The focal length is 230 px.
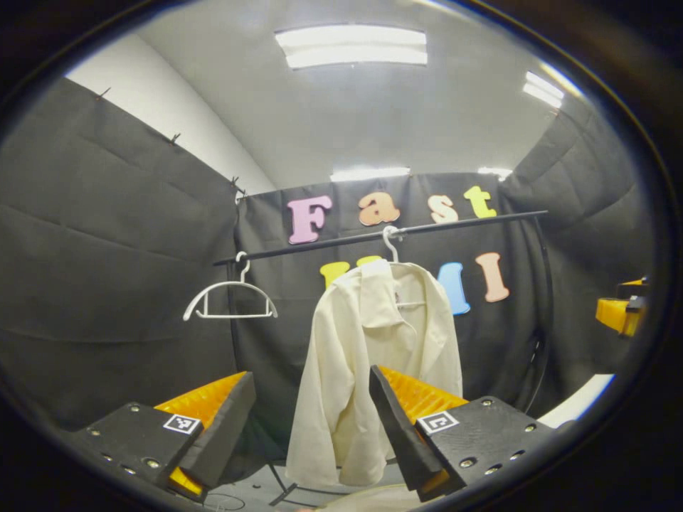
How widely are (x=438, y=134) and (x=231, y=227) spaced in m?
2.622

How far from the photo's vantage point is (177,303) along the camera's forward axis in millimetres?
787

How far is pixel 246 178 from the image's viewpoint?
2.105 meters

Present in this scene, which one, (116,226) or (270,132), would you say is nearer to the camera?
(116,226)

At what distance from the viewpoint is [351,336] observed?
384 mm

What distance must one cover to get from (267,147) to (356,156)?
3.752 ft

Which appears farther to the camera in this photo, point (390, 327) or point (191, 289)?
point (191, 289)

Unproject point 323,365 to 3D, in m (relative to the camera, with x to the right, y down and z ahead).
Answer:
(-0.026, 0.216, 0.355)

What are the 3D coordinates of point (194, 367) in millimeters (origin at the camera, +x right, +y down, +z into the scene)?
(-638, 577, 749)

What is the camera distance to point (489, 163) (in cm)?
262.2

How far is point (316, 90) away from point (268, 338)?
7.884ft

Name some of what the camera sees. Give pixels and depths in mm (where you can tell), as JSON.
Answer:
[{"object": "rail", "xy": [379, 235], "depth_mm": 546}, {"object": "empty hanger", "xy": [230, 299]}]

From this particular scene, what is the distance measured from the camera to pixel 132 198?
0.625 meters

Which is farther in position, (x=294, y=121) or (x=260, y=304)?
(x=294, y=121)

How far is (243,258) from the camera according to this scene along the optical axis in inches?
23.88

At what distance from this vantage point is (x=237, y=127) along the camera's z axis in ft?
6.324

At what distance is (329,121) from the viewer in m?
2.107

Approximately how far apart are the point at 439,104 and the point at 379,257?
2.190m
